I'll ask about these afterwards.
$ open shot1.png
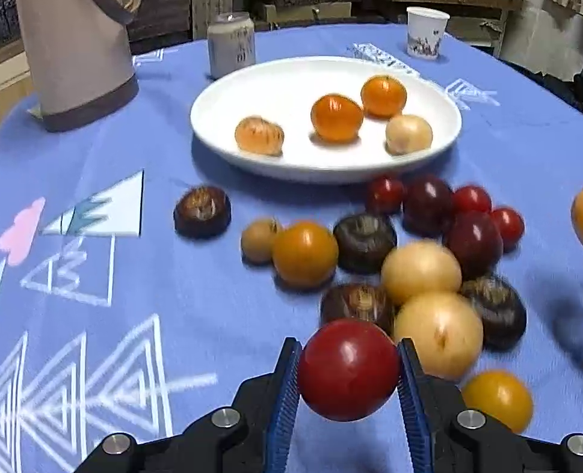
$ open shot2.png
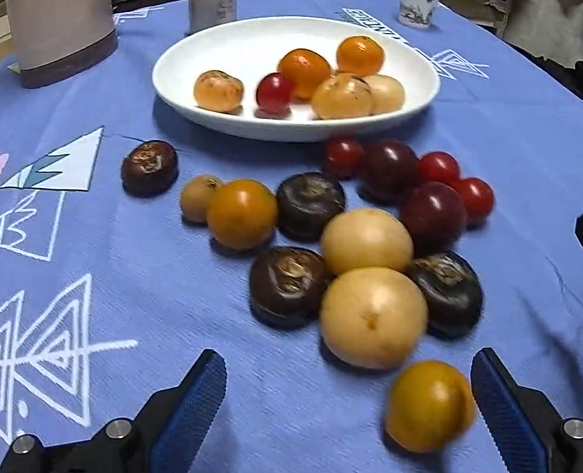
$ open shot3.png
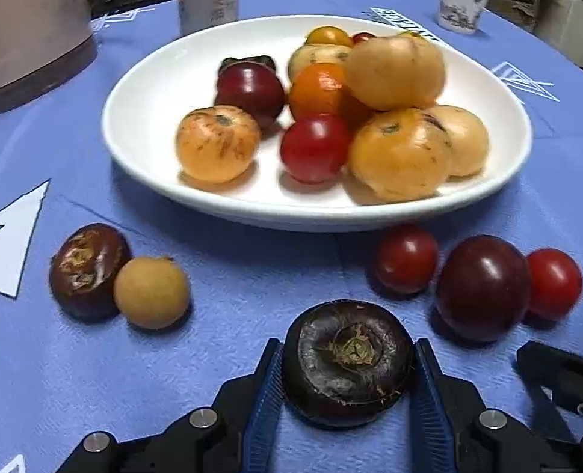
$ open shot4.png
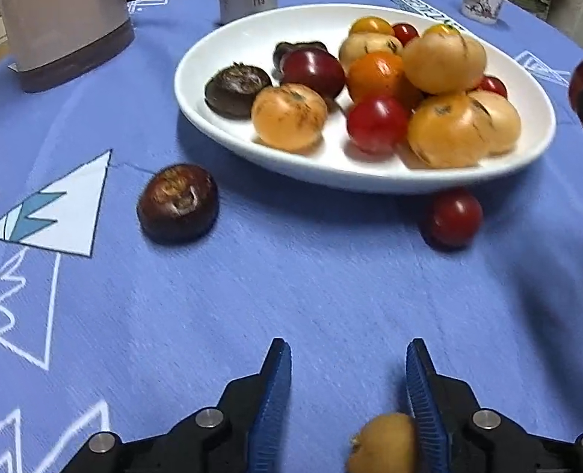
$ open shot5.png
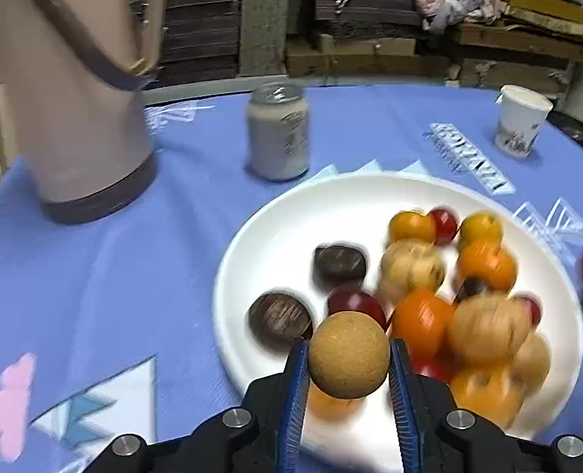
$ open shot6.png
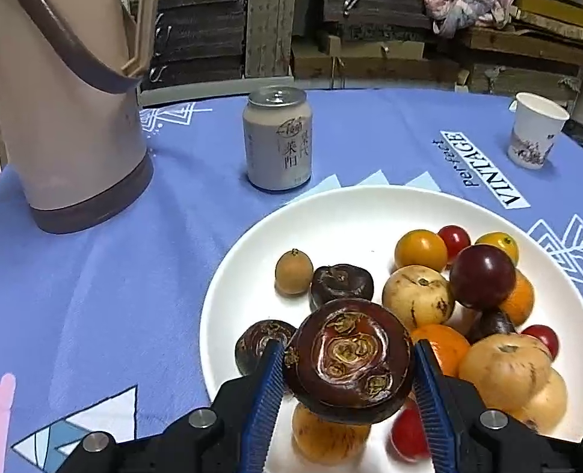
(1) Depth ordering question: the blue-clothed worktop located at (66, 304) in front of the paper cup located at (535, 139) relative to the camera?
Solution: Yep
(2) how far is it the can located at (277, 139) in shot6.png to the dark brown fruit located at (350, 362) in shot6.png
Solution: The segment joining the can located at (277, 139) in shot6.png and the dark brown fruit located at (350, 362) in shot6.png has a length of 25.2 cm.
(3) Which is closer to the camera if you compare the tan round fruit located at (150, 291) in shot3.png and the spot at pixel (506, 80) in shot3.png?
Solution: In the depth comparison of the tan round fruit located at (150, 291) in shot3.png and the spot at pixel (506, 80) in shot3.png, the closer one is the tan round fruit located at (150, 291) in shot3.png.
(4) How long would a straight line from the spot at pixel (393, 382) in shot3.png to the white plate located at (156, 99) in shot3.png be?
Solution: The distance of the spot at pixel (393, 382) in shot3.png from the white plate located at (156, 99) in shot3.png is about 21.9 cm.
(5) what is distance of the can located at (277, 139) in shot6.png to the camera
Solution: The camera is separated from the can located at (277, 139) in shot6.png by 32.1 cm.
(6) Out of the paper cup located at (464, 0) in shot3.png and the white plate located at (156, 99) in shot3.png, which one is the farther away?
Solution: Between the white plate located at (156, 99) in shot3.png and the paper cup located at (464, 0) in shot3.png, the one that lies farther from the camera is the paper cup.
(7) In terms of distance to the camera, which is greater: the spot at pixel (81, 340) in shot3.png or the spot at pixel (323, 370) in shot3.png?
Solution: Of the spot at pixel (81, 340) in shot3.png and the spot at pixel (323, 370) in shot3.png, the one sitting further away is the spot at pixel (81, 340) in shot3.png.
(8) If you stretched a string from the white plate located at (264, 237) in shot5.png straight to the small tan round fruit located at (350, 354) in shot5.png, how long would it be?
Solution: Between the white plate located at (264, 237) in shot5.png and the small tan round fruit located at (350, 354) in shot5.png, the distance is 18.5 cm.
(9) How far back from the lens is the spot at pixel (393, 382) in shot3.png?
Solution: Measured from the camera, the spot at pixel (393, 382) in shot3.png is 10.1 cm away.
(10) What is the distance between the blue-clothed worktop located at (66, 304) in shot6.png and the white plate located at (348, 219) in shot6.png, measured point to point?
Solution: The blue-clothed worktop located at (66, 304) in shot6.png and the white plate located at (348, 219) in shot6.png sit about 24.6 cm from each other.
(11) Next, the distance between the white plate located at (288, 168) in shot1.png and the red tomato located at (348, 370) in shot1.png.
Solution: In the real scene, the white plate located at (288, 168) in shot1.png and the red tomato located at (348, 370) in shot1.png are separated by 17.7 cm, point to point.
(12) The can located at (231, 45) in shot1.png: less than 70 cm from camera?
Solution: Yep
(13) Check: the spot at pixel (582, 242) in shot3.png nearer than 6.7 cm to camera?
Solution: Nope
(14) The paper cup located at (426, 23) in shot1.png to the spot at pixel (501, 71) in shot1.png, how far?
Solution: The actual distance between the paper cup located at (426, 23) in shot1.png and the spot at pixel (501, 71) in shot1.png is close to 15.6 cm.
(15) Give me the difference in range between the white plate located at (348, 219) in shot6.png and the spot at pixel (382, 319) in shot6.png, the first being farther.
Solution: Relative to the camera, the white plate located at (348, 219) in shot6.png is deeper than the spot at pixel (382, 319) in shot6.png by 18.2 cm.
